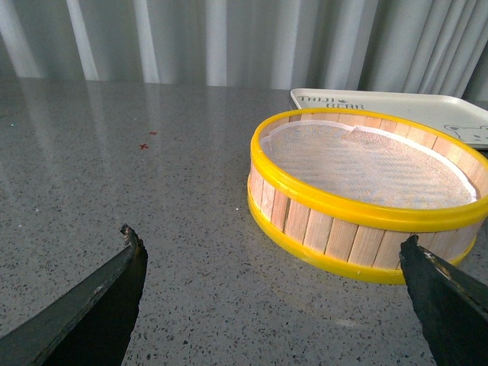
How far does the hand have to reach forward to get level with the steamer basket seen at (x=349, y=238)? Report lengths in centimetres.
Roughly 9.4 cm.
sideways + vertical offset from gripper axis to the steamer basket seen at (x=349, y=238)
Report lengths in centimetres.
The sideways and vertical offset from the gripper's axis to the steamer basket seen at (x=349, y=238) is 6.8 cm right and 7.2 cm down.
